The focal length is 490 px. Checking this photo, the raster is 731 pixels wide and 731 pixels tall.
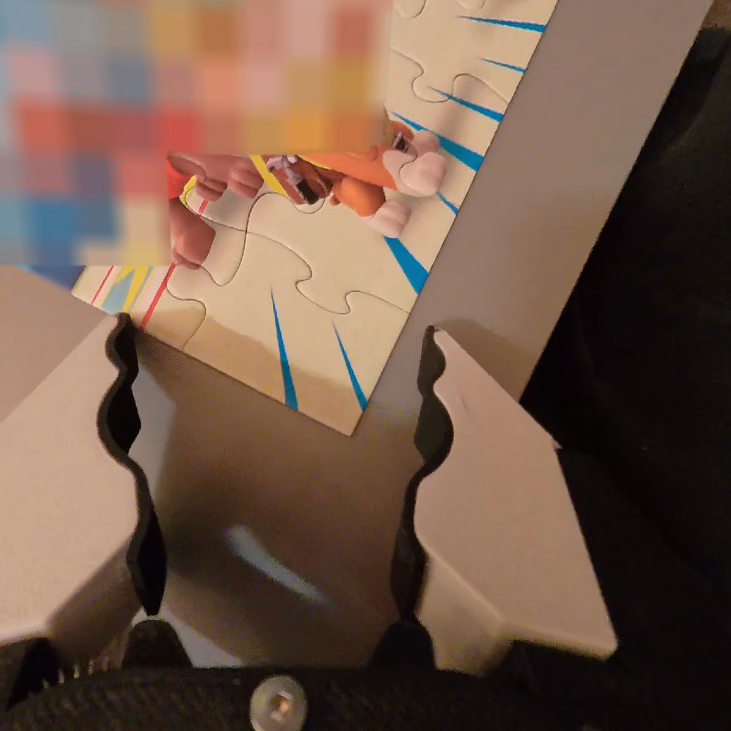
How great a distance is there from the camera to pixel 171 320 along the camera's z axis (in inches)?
5.62

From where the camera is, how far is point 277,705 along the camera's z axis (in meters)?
0.050

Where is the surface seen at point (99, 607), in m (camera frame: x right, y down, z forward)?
(-0.035, 0.032, 0.059)

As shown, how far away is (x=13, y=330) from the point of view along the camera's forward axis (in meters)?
0.131

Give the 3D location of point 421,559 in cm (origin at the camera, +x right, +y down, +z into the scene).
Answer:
(0.7, 2.8, 7.3)

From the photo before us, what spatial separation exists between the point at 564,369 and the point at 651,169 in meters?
0.080

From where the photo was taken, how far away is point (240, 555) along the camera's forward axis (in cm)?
13.3

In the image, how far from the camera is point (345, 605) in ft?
0.452

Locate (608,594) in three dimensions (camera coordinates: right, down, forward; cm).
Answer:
(3.1, 3.1, 7.1)

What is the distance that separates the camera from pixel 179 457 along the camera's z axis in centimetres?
13.5

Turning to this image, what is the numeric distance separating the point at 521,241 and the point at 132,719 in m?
0.169

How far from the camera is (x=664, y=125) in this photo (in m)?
0.203

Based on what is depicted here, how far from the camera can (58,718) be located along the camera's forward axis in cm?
4.4

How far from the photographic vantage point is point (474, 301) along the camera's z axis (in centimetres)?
16.8
